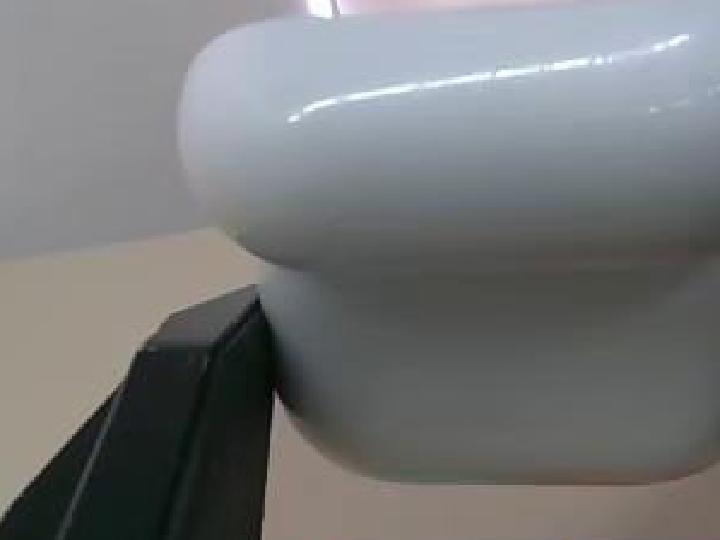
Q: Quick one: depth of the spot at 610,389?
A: 3in.
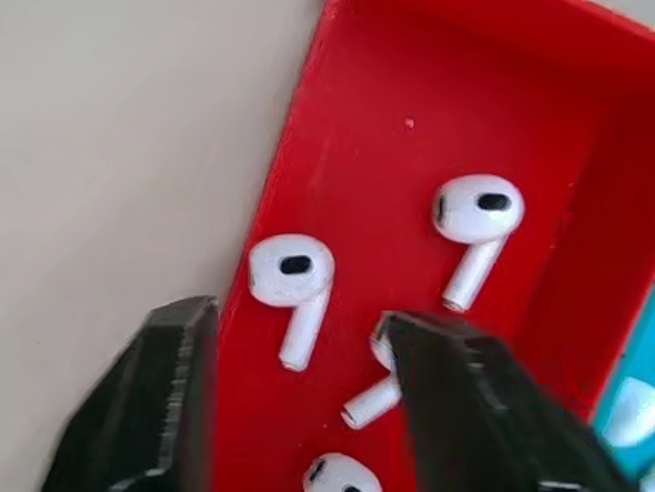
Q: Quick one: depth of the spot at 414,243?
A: 6in.
